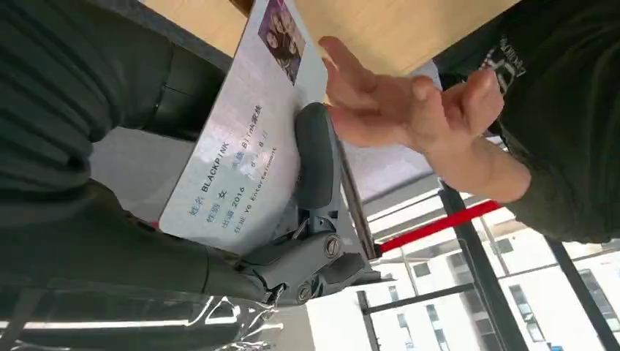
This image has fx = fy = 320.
does pixel (217, 59) sit further than 270 cm away from the lens
Answer: no
how far is pixel (217, 59) from pixel (126, 201) in real life
[centimetres] A rough figure will do.
Answer: 156 cm
Is pixel (110, 180) out past 500 cm from the camera?
Answer: no
What distance is pixel (126, 201) from the camera at (centimetres)? A rough figure will do.
Answer: 237 cm
